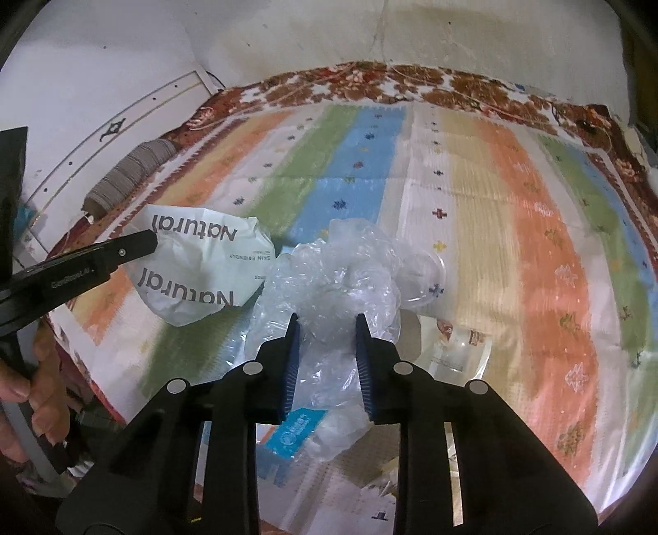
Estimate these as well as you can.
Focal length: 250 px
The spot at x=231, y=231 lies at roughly 21.9 cm from the camera.
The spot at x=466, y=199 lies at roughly 32.3 cm from the camera.
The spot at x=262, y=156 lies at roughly 51.9 cm from the camera.
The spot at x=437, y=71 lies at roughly 67.1 cm from the camera.
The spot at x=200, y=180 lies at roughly 51.3 cm from the camera.
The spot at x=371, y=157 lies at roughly 43.2 cm from the camera.
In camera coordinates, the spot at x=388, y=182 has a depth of 37.3 cm.
